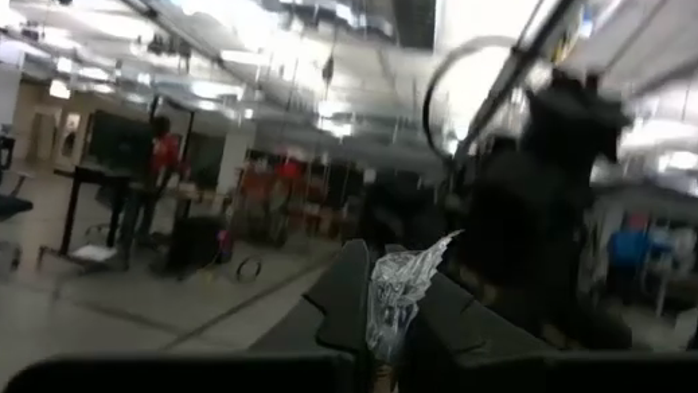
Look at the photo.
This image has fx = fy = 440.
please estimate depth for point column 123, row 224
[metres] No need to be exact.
4.2 metres
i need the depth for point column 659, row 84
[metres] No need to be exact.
3.5 metres
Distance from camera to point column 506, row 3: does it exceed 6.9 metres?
Nope
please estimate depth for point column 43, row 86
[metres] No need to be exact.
5.0 metres
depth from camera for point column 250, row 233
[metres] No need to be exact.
5.5 metres
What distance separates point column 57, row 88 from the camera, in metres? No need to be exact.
5.0 metres
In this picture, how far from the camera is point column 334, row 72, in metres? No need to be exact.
5.2 metres
